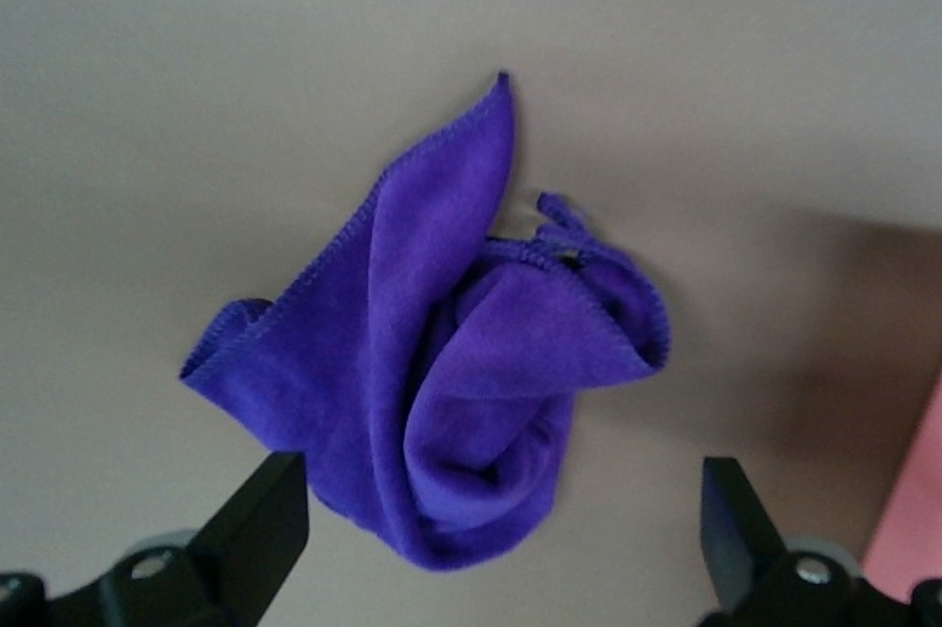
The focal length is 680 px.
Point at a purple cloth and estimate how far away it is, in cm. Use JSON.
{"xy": [456, 362], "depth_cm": 24.1}
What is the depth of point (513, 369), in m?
0.236
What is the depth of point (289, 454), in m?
0.144
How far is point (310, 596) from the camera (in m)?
0.338
